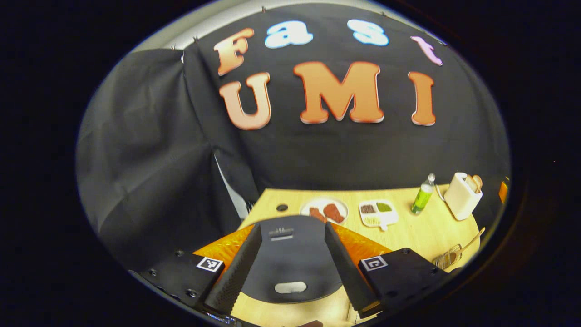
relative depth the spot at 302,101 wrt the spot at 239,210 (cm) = -74.8
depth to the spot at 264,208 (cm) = 67.9
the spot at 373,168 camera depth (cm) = 62.8
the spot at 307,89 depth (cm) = 54.1
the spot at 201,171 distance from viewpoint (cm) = 83.1
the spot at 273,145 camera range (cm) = 76.7
